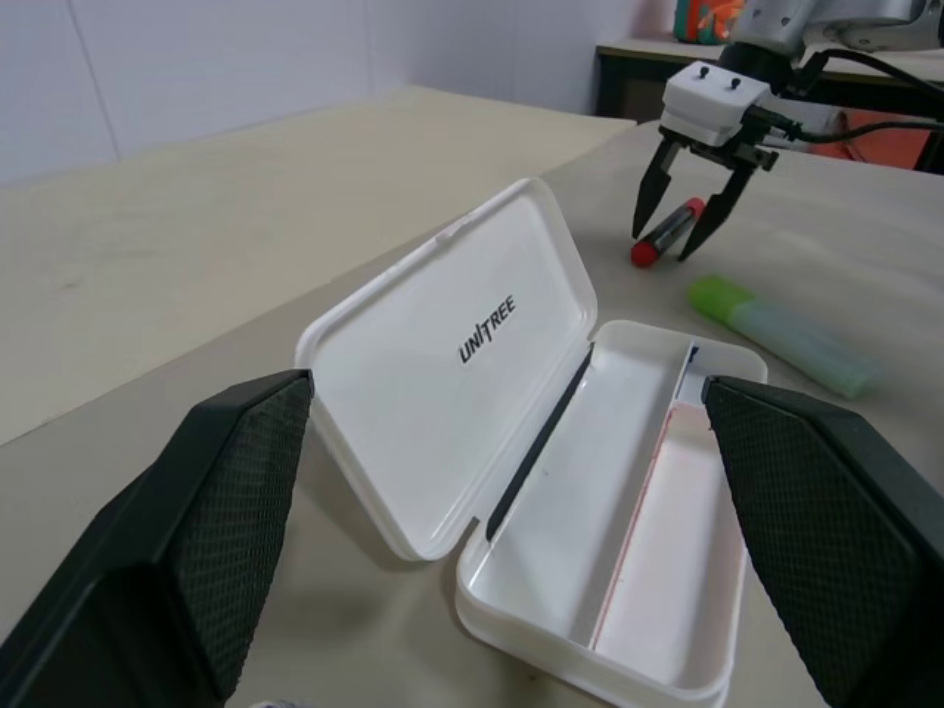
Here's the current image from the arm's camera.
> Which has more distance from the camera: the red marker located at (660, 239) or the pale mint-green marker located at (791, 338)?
The red marker
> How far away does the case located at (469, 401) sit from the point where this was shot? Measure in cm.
20.5 centimeters
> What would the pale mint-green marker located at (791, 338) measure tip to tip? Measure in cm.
10.5 centimeters
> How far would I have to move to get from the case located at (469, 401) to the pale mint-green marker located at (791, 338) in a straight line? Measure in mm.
185 millimeters
